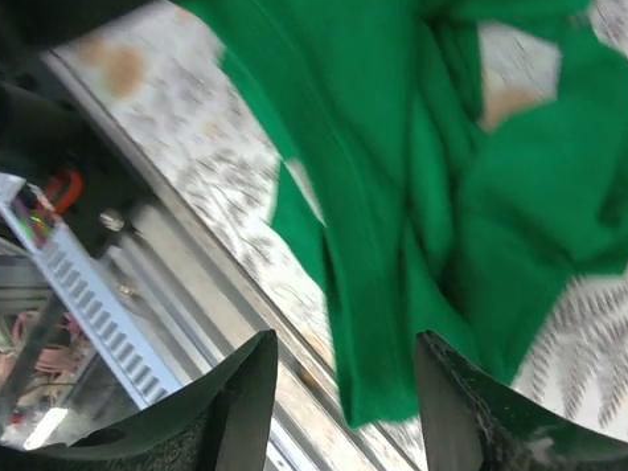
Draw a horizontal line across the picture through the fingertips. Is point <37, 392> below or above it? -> Below.
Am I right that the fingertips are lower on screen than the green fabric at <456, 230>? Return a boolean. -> True.
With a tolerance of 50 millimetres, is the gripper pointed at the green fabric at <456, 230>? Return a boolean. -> false
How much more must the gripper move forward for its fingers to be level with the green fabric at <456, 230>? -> 0.10 metres.
